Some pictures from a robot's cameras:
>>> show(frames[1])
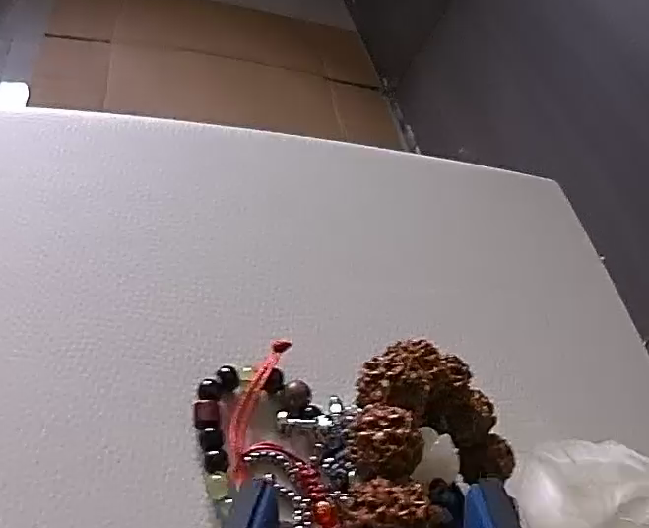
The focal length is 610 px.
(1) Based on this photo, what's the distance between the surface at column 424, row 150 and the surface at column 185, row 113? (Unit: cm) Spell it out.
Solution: Forty-three centimetres.
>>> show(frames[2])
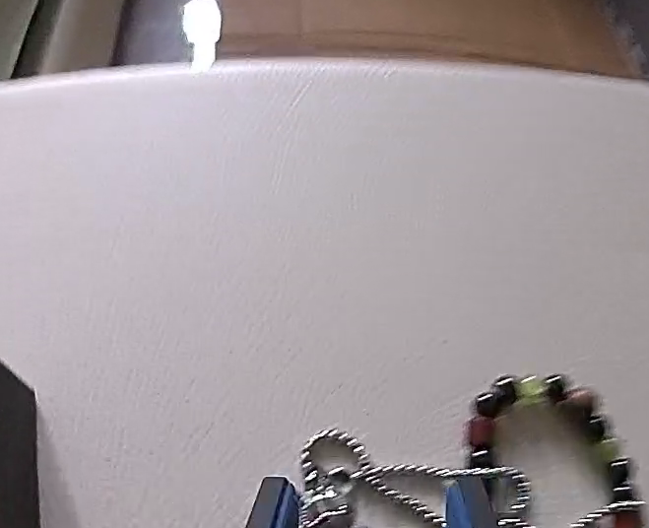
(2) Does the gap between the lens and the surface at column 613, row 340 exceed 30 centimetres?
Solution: No.
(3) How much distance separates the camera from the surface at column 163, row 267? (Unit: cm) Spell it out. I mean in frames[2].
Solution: Seventeen centimetres.
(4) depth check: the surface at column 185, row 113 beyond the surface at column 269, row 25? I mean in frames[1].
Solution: No.
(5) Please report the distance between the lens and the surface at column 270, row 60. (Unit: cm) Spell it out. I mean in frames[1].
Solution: One hundred thirteen centimetres.
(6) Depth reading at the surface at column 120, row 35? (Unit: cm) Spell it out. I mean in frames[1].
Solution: One hundred one centimetres.
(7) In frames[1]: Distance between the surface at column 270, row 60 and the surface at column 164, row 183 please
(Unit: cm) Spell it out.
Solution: Ninety-eight centimetres.
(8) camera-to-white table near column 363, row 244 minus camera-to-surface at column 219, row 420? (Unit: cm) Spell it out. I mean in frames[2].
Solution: Three centimetres.
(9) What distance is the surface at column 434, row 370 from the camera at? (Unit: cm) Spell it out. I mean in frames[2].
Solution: Sixteen centimetres.
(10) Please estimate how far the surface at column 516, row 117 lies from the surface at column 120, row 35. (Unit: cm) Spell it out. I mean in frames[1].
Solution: Seventy centimetres.
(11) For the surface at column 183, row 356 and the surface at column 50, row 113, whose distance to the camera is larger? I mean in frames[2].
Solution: The surface at column 50, row 113.
